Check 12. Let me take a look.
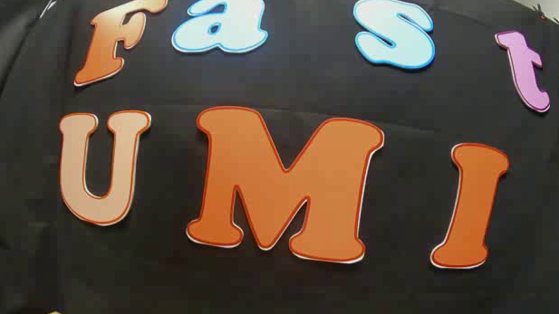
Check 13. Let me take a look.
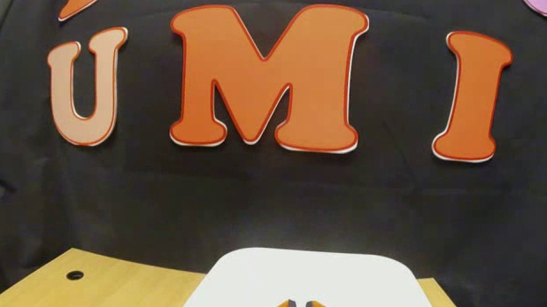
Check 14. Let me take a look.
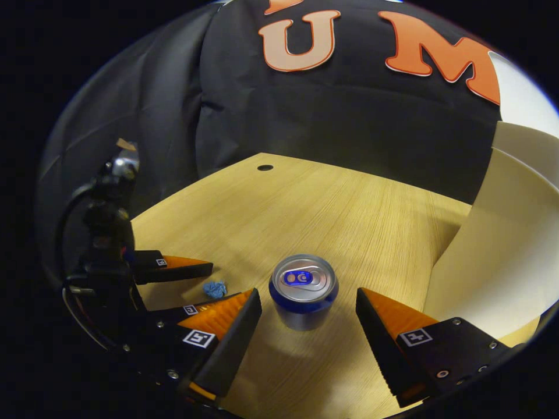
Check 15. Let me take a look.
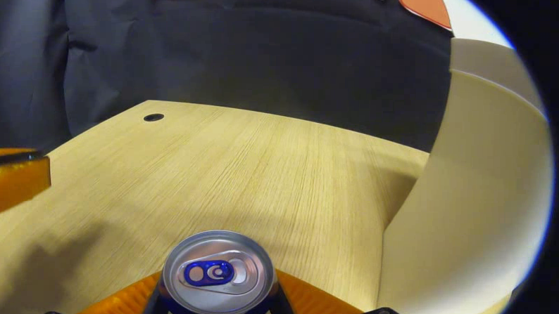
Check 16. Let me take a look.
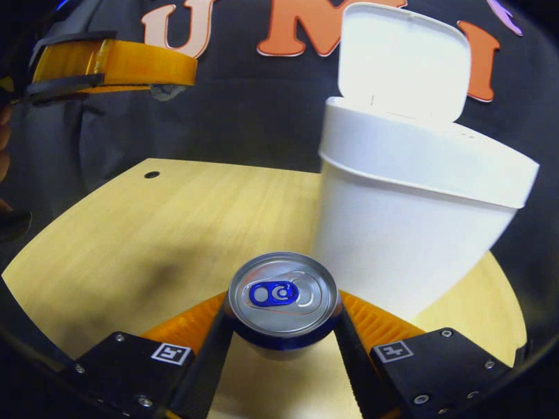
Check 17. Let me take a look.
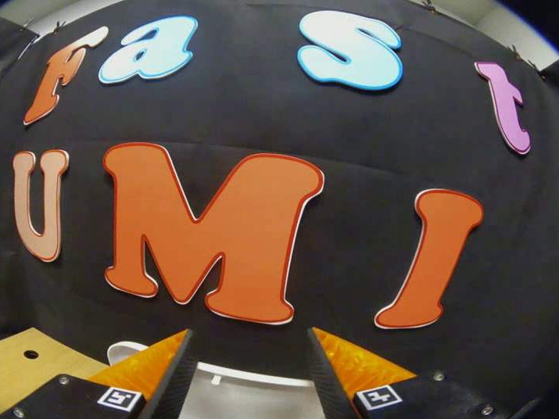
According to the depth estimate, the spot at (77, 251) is 16 in from the camera.
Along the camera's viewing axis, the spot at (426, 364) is 16 in out.
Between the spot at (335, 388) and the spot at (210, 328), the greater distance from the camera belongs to the spot at (210, 328).
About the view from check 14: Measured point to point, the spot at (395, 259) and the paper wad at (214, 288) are 12 in apart.
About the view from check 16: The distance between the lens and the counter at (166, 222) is 18 in.
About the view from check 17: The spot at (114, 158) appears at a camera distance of 14 in.
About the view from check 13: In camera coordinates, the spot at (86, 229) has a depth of 27 in.
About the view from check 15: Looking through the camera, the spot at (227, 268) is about 4 in away.
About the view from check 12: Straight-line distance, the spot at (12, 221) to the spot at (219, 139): 26 in.
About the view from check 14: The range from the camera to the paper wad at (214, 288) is 10 in.
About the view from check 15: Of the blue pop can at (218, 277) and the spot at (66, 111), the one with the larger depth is the spot at (66, 111).
